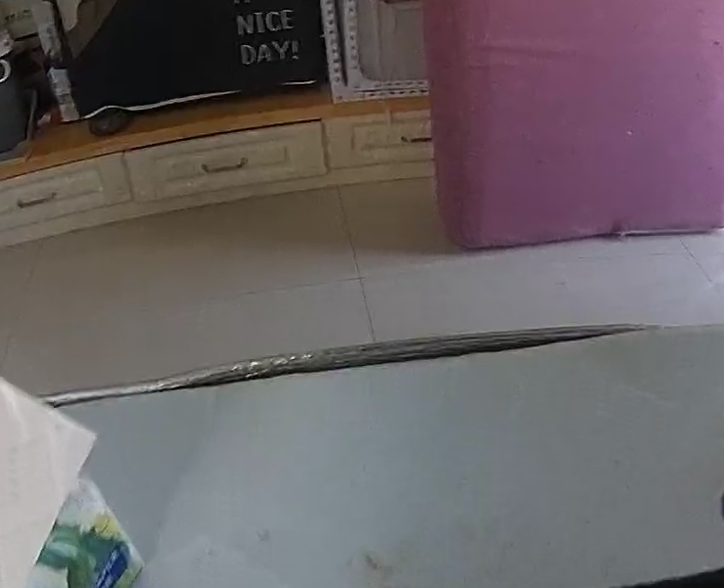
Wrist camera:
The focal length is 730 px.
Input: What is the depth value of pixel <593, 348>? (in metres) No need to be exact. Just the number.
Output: 0.3
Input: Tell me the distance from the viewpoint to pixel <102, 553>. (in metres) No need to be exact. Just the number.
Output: 0.2
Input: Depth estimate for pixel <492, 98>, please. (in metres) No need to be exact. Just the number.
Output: 1.5
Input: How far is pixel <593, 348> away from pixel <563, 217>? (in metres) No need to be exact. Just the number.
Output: 1.4
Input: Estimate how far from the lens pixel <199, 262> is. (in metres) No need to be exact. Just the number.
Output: 1.7
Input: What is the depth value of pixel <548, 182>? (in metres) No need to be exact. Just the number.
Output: 1.6
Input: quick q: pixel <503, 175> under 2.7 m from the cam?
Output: Yep
